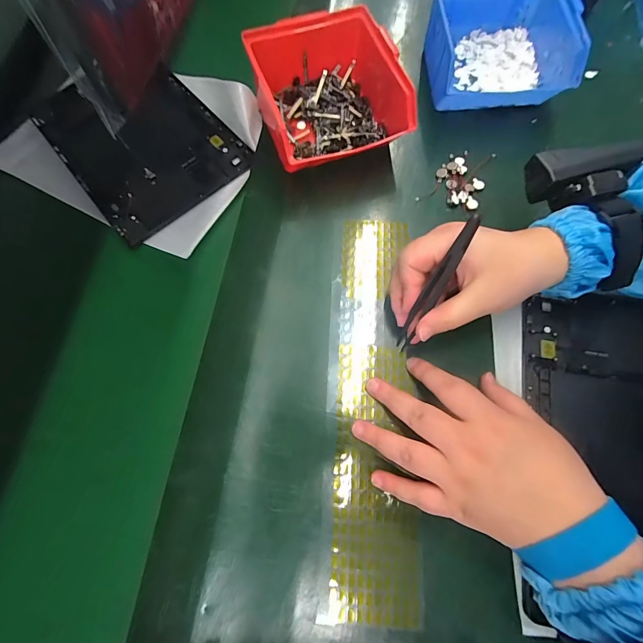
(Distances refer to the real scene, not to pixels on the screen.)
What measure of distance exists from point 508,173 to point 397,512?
316 millimetres

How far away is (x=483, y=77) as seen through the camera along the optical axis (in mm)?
389

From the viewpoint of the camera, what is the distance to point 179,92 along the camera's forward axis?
0.413m

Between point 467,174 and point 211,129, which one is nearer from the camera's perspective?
point 467,174

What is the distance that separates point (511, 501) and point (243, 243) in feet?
0.929

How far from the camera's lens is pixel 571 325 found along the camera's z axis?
0.297 meters

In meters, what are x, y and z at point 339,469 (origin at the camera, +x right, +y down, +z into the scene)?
(0.013, 0.110, 0.267)

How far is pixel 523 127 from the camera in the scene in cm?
37.5

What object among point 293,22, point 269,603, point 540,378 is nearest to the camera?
point 269,603

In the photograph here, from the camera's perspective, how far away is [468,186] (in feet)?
1.141

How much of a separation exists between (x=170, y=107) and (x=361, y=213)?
25.3 centimetres

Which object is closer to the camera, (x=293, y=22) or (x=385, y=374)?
(x=385, y=374)

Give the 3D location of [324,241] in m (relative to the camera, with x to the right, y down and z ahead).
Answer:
(0.003, -0.073, 0.336)

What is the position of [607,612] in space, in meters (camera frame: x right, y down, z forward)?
(0.141, 0.144, 0.178)

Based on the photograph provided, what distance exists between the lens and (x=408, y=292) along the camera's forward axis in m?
0.270

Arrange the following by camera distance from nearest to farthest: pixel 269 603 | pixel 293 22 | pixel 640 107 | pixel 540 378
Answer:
pixel 269 603 → pixel 540 378 → pixel 293 22 → pixel 640 107

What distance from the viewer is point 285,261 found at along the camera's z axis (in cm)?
33.0

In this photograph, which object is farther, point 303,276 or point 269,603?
point 303,276

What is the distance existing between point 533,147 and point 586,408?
0.822 ft

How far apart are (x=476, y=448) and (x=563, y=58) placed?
368 mm

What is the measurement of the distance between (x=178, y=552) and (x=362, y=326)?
8.37 inches

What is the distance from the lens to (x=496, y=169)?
0.353 meters

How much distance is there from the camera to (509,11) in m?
0.391
